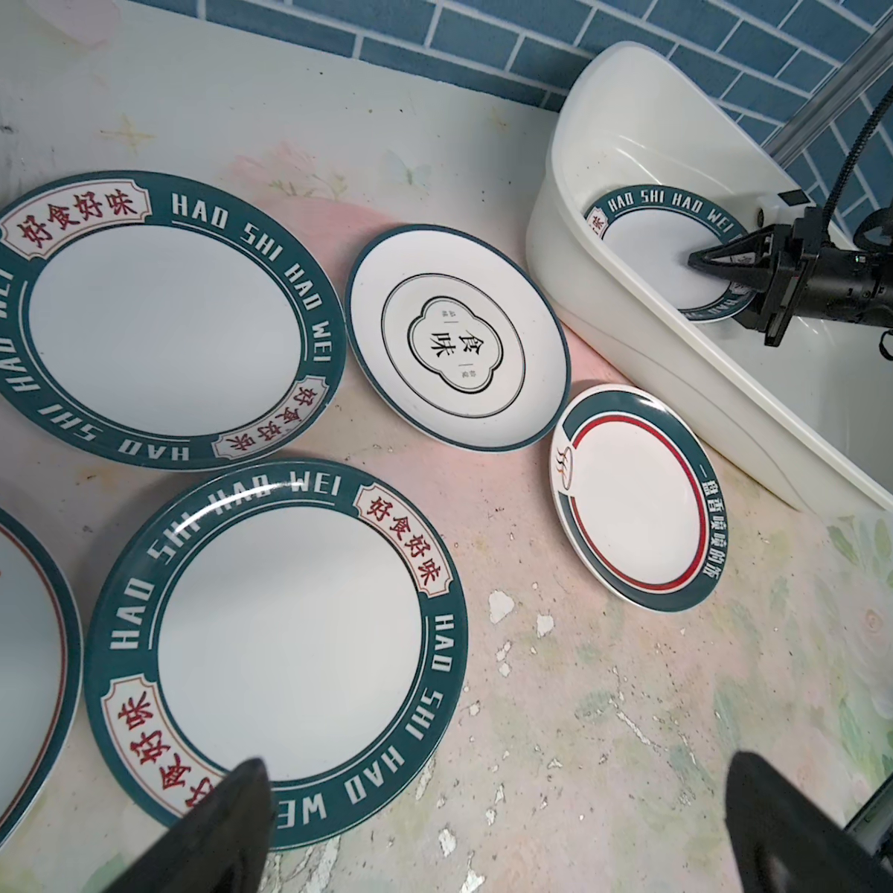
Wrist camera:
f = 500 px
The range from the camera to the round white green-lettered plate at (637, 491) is 16.5 inches.
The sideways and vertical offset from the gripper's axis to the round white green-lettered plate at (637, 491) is 4.5 inches to the right and 4.4 inches down.
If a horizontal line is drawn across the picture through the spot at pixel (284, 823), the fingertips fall above it.
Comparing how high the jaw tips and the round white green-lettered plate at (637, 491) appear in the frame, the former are lower.
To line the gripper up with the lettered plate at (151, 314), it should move 7.8 inches to the left and 1.4 inches up.
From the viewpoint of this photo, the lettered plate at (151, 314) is 11.3 inches away.
